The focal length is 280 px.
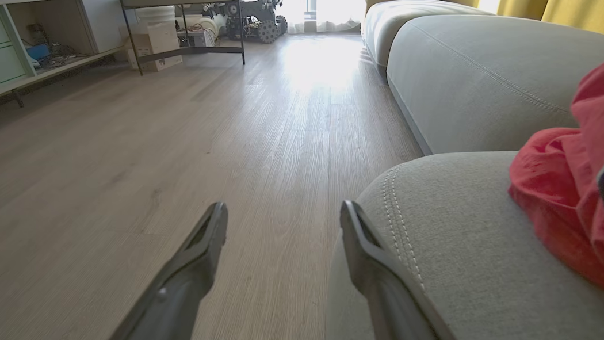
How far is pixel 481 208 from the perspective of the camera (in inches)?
8.54

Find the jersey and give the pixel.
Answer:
[575, 198]

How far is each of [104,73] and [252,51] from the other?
1.210 meters

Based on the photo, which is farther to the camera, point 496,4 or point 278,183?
point 496,4

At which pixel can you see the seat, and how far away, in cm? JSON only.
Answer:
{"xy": [460, 256], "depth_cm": 18.9}

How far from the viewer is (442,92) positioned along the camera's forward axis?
2.406ft

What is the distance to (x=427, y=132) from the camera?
0.819 m

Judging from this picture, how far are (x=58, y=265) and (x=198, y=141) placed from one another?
1.980 feet

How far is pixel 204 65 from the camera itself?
2.117 meters

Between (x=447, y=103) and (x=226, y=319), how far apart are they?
2.183ft

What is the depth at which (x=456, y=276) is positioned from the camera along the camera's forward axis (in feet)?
0.590

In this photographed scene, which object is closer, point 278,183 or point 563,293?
point 563,293

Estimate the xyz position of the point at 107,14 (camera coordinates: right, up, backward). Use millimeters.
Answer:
(-1281, 1032, -1757)

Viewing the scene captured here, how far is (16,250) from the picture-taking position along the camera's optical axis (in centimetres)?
62.4

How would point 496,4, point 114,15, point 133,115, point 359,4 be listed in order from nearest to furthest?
point 133,115, point 496,4, point 114,15, point 359,4

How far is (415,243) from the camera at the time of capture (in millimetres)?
213

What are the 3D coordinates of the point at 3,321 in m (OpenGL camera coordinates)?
(-0.558, -0.285, -0.480)

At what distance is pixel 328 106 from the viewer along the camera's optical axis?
1370 mm

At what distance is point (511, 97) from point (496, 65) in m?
0.122
